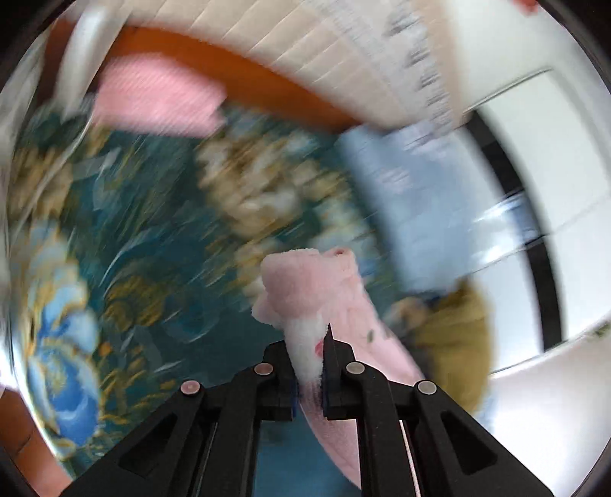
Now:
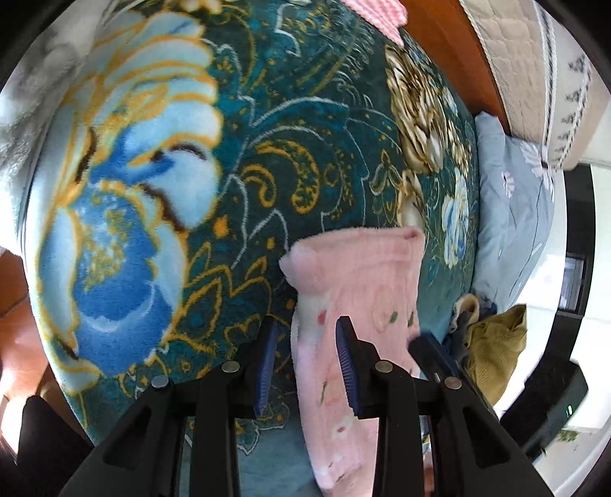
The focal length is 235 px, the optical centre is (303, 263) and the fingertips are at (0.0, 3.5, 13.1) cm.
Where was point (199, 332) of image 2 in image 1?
[117, 411]
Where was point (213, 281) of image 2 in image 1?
[113, 380]
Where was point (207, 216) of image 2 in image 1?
[97, 344]
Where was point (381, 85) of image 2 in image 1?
[194, 191]
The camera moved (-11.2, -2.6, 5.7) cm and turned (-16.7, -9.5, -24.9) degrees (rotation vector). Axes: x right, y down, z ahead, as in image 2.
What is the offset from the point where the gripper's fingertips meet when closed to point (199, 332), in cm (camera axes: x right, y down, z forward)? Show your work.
Match in image 1: (117, 411)
Lens distortion: too large to triangulate
Depth by eye ≈ 11.6 cm
Right of the camera ≈ -5.7 cm
Down from the camera ≈ 3.8 cm
From the fingertips = (right, down, depth) − fingertips = (-5.7, 3.8, 11.6) − (0.0, 3.5, 13.1) = (-5.7, 0.3, -1.5) cm
Between the fingers? no
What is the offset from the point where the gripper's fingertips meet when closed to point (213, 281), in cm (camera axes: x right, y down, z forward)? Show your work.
Match in image 1: (113, 380)
Lens distortion: too large to triangulate
Depth by eye ≈ 12.0 cm
Right of the camera ≈ -4.9 cm
Down from the camera ≈ 1.0 cm
From the fingertips = (right, down, depth) − fingertips = (-4.9, 1.0, 12.0) − (0.0, 3.5, 13.1) = (-4.9, -2.5, -1.1) cm
Between the fingers? no
